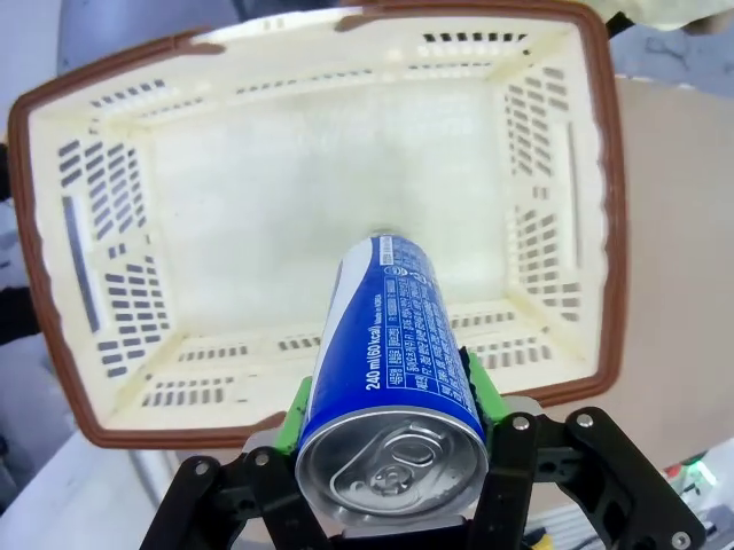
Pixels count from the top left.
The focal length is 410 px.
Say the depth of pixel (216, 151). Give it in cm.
Looks like 38.3 cm.
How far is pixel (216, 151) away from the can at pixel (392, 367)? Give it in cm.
Estimated: 35.7 cm.
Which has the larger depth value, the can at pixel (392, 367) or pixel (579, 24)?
Pixel (579, 24), by depth.
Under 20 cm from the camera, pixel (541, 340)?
no
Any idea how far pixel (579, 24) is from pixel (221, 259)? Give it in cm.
About 38.1 cm apart.
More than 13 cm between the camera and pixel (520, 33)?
yes
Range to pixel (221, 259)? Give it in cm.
That's 41.3 cm.
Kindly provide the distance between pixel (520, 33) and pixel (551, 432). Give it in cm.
Just about 24.8 cm.
